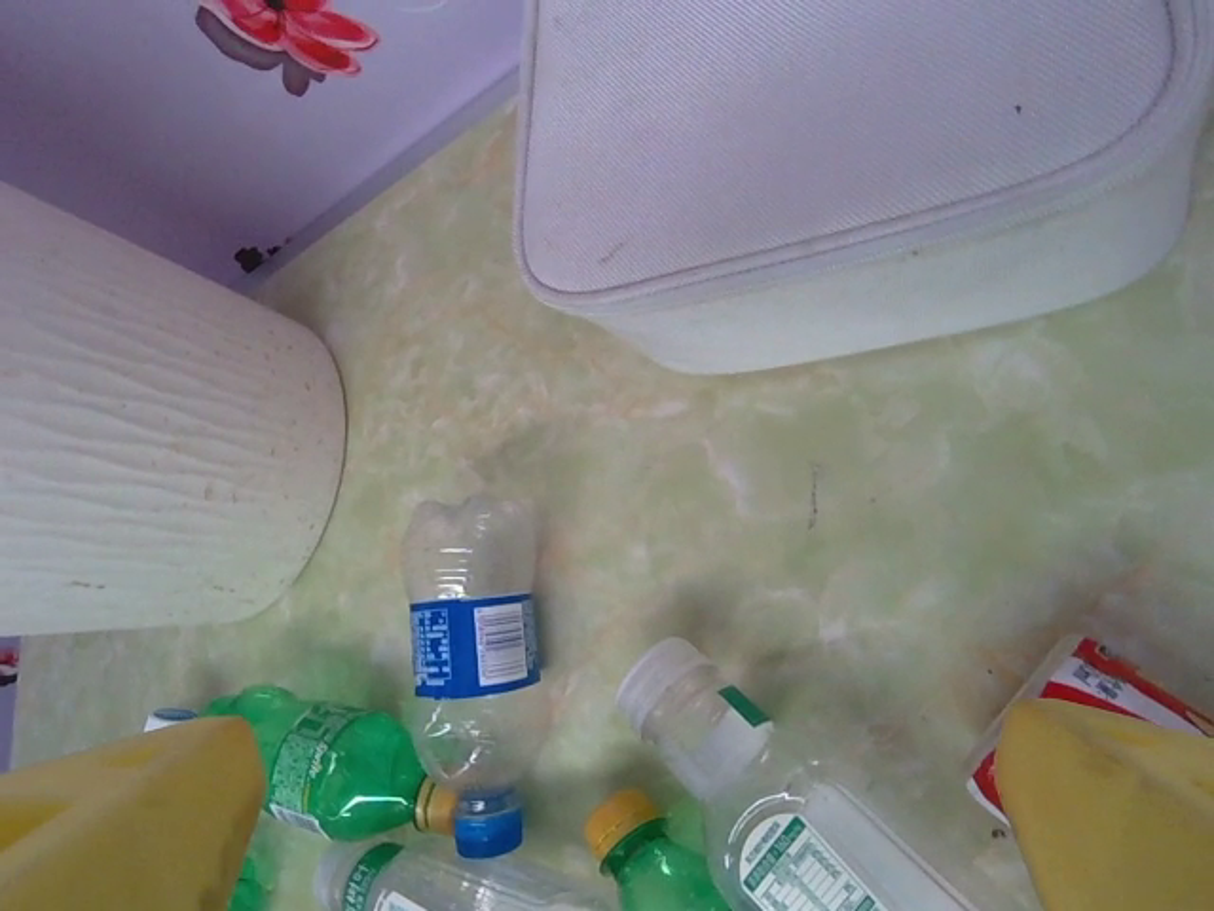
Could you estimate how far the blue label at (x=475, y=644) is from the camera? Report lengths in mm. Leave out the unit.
319
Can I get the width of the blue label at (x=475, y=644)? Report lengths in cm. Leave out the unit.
5.3
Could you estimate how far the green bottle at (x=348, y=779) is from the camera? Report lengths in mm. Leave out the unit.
350
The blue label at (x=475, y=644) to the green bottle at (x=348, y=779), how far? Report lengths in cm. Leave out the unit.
10.4
